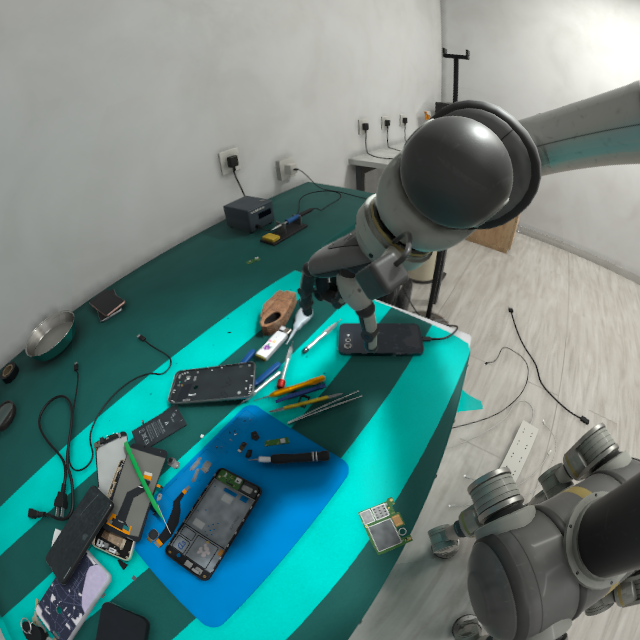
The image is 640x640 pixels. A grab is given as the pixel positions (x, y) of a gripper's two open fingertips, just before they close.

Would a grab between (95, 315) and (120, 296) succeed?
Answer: Yes

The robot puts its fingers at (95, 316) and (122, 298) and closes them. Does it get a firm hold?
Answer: Yes

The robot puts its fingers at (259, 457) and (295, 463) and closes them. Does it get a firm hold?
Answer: No

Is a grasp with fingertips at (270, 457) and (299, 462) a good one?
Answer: No

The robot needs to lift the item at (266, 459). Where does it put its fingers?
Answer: [[294, 449], [294, 471]]

